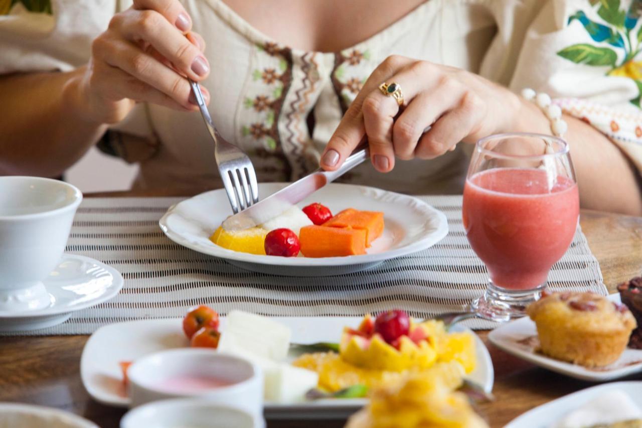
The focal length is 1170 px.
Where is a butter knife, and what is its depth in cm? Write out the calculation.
Pixel: (291, 194)
Edges: (225, 229), (368, 152)
Apparent size = sqrt((368 - 225)^2 + (229 - 152)^2) = 162 px
Physical size ≈ 14.0 cm
Distance from the camera = focal length * physical size / apparent size = 1170 * 14.0 / 162 = 101.1 cm
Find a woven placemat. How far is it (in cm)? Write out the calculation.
Pixel: (279, 295)
Edges: (67, 250), (602, 286)
Apparent size = sqrt((602 - 67)^2 + (286 - 250)^2) = 536 px
Physical size ≈ 42.9 cm
Distance from the camera = focal length * physical size / apparent size = 1170 * 42.9 / 536 = 93.6 cm
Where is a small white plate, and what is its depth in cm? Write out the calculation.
Pixel: (173, 336)
Edges: (84, 355), (491, 368)
Apparent size = sqrt((491 - 84)^2 + (368 - 355)^2) = 407 px
Physical size ≈ 26.4 cm
Distance from the camera = focal length * physical size / apparent size = 1170 * 26.4 / 407 = 75.9 cm
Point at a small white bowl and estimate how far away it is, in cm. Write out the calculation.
Pixel: (196, 368)
Edges: (127, 372), (262, 384)
Apparent size = sqrt((262 - 127)^2 + (384 - 372)^2) = 136 px
Physical size ≈ 7.7 cm
Distance from the camera = focal length * physical size / apparent size = 1170 * 7.7 / 136 = 66.2 cm
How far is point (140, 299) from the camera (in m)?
0.887
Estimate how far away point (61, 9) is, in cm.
126.4
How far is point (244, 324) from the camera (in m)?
0.738
